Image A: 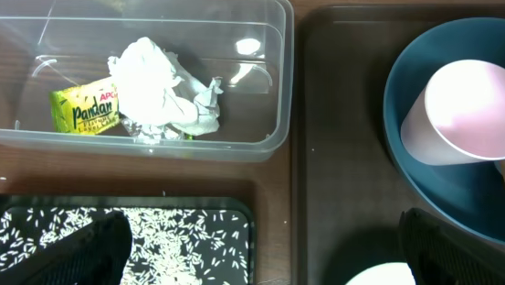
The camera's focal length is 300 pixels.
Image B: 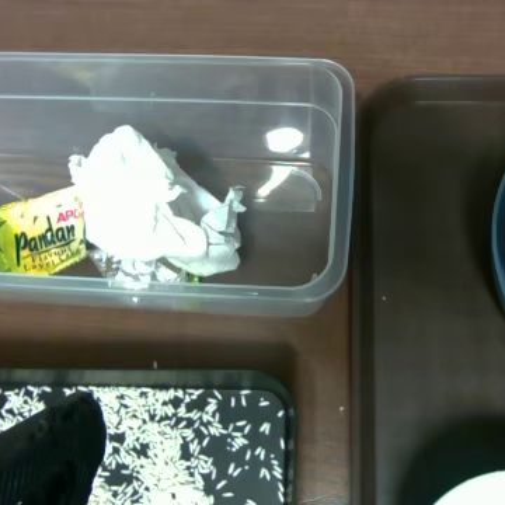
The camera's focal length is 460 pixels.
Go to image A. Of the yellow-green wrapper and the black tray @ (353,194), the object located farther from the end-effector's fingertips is the yellow-green wrapper.
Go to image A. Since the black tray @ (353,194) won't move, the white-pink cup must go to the left in the image to meet it.
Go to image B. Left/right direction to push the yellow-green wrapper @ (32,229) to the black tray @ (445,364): right.
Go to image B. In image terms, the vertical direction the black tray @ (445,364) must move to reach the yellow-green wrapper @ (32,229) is up.
